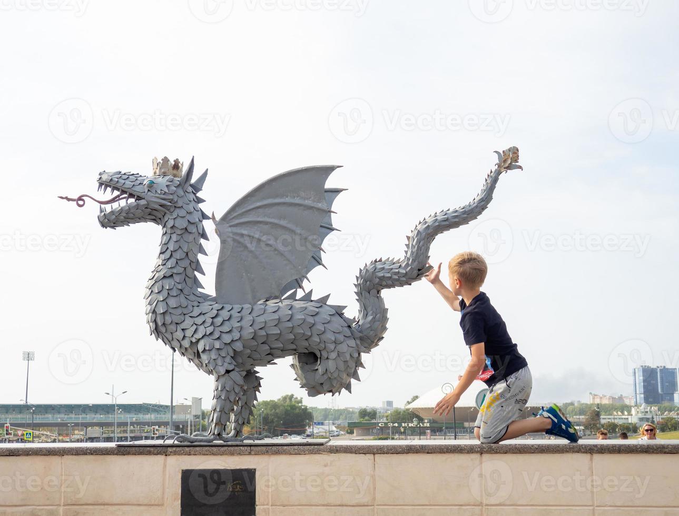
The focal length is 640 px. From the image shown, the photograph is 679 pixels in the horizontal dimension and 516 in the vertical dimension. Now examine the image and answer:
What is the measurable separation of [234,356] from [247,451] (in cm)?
89

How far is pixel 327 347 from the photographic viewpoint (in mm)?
5301

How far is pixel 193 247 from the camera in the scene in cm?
562

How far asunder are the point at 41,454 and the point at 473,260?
353 cm

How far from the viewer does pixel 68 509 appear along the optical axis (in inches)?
183

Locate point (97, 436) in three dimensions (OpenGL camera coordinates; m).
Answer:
(-16.76, -12.34, -44.03)

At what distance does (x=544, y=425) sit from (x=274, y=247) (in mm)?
2801

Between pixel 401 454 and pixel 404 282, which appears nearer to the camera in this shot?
pixel 401 454

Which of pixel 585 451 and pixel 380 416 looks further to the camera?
pixel 380 416

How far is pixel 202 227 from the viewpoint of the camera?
18.8ft

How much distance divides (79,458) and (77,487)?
0.20m

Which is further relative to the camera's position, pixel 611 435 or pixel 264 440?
pixel 611 435

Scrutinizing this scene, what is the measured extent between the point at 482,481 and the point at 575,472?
2.03ft

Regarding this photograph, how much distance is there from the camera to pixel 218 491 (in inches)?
179

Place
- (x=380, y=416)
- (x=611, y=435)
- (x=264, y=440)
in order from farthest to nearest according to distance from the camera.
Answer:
(x=380, y=416) > (x=611, y=435) > (x=264, y=440)

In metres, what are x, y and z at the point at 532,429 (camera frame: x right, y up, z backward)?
(1.34, -1.20, -4.43)

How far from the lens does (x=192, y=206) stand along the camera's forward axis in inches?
224

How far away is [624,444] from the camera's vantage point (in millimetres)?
4273

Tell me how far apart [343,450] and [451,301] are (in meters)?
1.51

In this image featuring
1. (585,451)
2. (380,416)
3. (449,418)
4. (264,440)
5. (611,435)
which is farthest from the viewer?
(380,416)

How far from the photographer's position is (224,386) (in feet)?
17.0

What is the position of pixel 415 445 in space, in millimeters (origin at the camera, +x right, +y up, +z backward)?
(527, -1305, -4422)

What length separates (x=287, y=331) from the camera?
17.2 feet
